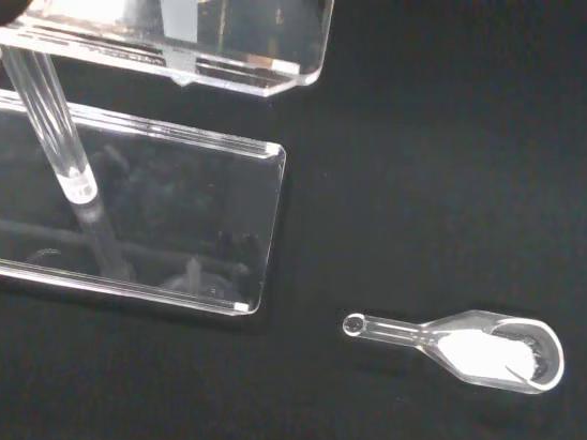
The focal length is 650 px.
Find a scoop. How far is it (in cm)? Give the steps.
Position in the image: (481, 349)
Edge pixels: (343, 323), (563, 362)
Apparent span = √((563 - 343)² + (362 - 323)²) = 223 px
Actual span ≈ 10.7 cm
Depth = focal length × actual span / apparent span = 650 × 10.7 / 223 = 31.2 cm
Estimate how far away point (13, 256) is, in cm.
32.5
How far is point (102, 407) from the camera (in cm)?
30.6
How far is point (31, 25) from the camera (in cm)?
16.1
